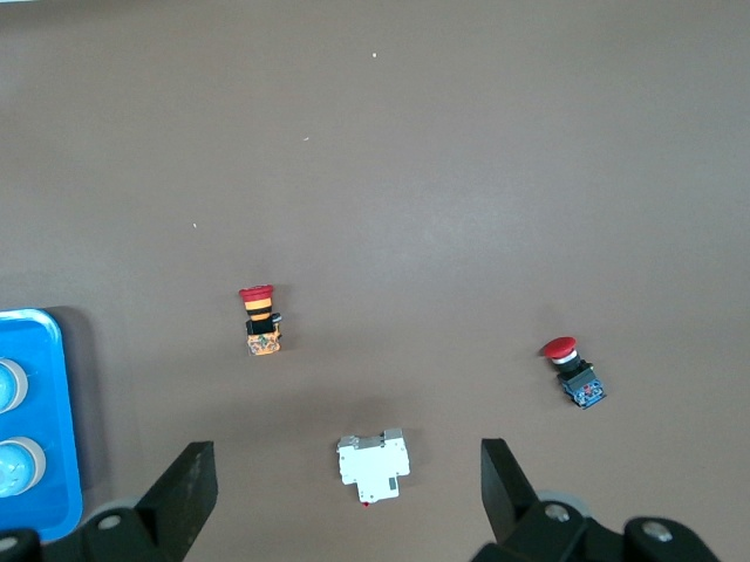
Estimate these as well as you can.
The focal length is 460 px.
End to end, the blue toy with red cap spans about 8.2 cm.
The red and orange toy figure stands 3.0 cm high.
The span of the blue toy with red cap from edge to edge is 3.8 cm.
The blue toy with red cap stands 3.3 cm high.
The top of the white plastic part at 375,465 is 3.6 cm above the tabletop.
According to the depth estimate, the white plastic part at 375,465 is 50.6 cm from the camera.
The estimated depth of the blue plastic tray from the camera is 53.1 cm.
